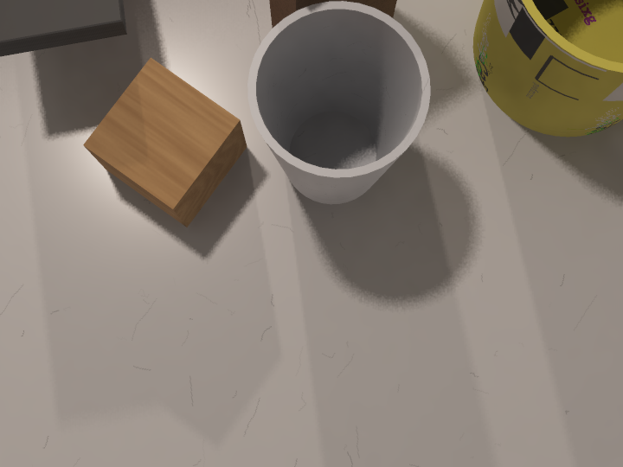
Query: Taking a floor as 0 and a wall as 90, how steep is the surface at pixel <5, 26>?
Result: About 17 degrees.
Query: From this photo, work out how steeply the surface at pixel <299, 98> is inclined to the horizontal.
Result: About 84 degrees.
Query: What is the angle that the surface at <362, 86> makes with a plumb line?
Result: About 6 degrees.
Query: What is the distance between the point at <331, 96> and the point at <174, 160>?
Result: About 8 cm.
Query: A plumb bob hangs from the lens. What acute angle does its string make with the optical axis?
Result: About 9 degrees.
